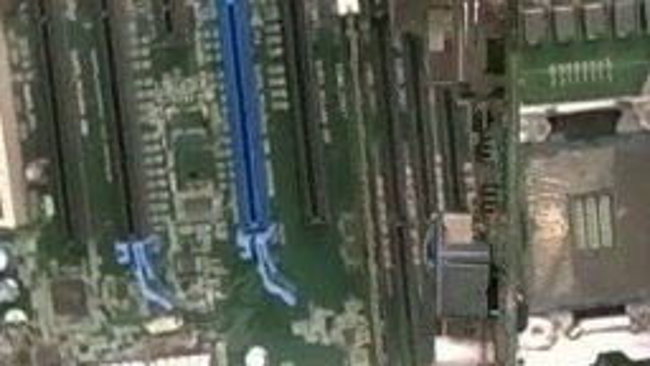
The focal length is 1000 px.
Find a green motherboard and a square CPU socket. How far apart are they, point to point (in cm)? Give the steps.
Green motherboard: at (143, 280), depth ≈ 32.9 cm
Square CPU socket: at (595, 191), depth ≈ 34.6 cm
Gap in the image plane ≈ 15.5 cm
Depth gap = 34.6 - 32.9 = 1.7 cm
Distance = sqrt(gap in the image plane^2 + depth gap^2) = sqrt(15.5^2 + 1.7^2) = 15.6 cm
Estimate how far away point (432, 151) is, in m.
0.34
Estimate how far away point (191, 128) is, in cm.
33.8
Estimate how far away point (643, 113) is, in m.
0.34
